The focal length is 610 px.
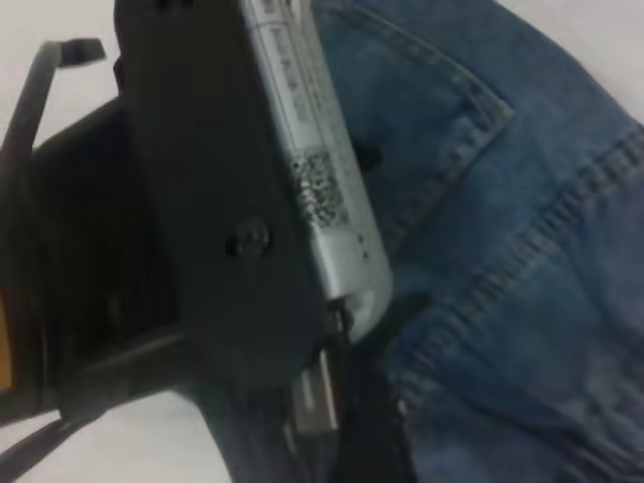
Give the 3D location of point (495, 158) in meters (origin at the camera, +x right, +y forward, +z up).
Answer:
(0.079, 0.272, 0.039)

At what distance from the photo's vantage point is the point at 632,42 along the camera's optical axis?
29.6cm

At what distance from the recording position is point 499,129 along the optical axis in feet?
0.89

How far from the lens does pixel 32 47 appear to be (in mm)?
414

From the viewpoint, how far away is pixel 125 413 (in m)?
0.38

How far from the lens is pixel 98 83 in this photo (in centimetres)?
39.7

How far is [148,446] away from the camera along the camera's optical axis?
0.38m

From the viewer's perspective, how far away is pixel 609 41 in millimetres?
299

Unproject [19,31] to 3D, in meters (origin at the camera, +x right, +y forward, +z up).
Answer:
(-0.201, 0.417, 0.146)

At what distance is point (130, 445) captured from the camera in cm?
37.9

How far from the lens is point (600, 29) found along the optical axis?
0.987 feet

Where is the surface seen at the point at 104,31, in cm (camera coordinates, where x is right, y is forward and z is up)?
(-13.5, 39.5, 13.8)
